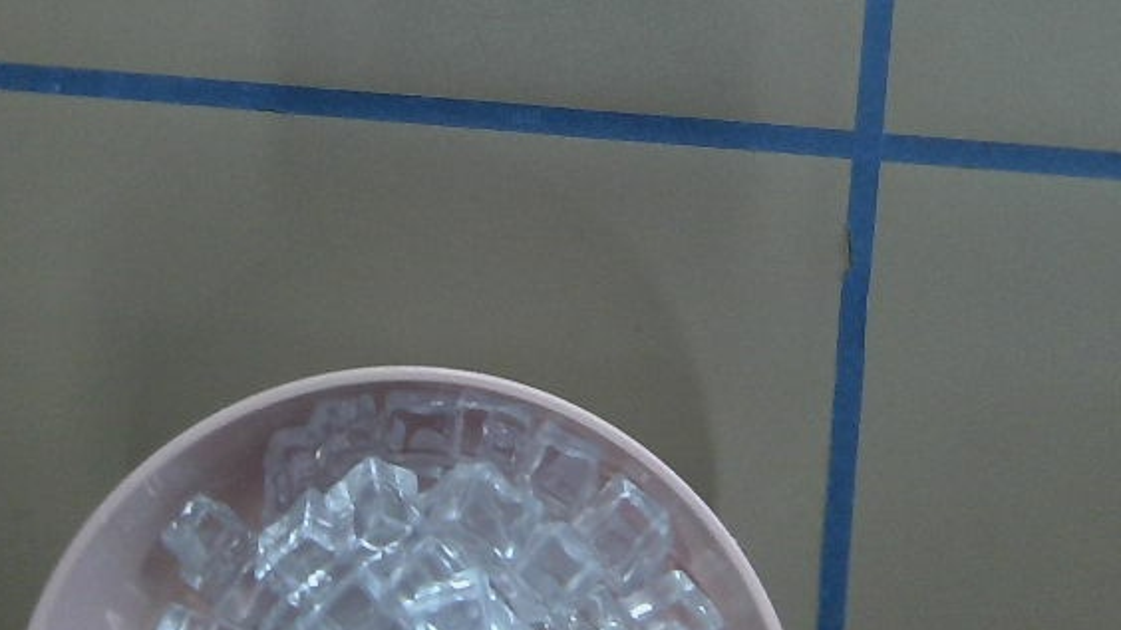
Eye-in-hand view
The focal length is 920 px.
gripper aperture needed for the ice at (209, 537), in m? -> 0.025m.
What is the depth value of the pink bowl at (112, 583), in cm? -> 26.1cm.
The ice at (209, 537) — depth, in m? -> 0.281m.
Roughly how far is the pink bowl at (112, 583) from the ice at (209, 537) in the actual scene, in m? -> 0.030m.
